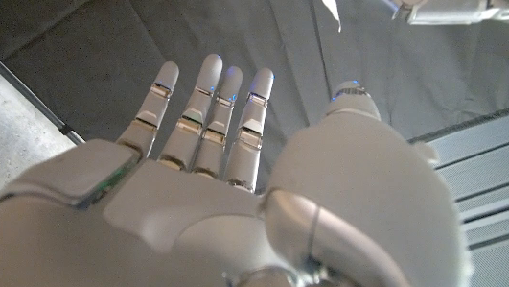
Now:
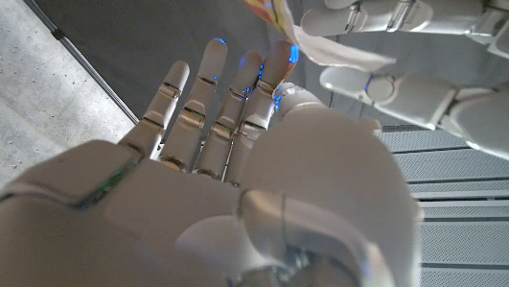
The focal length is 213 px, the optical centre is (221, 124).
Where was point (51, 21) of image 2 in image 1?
[59, 119]
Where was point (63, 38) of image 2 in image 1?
[70, 132]
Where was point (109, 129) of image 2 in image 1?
hidden
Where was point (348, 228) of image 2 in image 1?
moved
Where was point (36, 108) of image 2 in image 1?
hidden
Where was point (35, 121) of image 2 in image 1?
hidden
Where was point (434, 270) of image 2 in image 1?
out of view
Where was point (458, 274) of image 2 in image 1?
out of view
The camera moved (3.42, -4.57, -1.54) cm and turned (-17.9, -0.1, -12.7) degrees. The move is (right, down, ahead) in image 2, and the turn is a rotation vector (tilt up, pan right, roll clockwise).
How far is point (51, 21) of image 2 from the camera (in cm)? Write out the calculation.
Same point in image 1: (59, 119)
Lens distortion: small, but non-square pixels can throw off triangulation
Depth ≈ 61.4 cm
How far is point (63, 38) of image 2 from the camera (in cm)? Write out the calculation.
Same point in image 1: (70, 132)
Lens distortion: small, but non-square pixels can throw off triangulation
Depth ≈ 65.0 cm
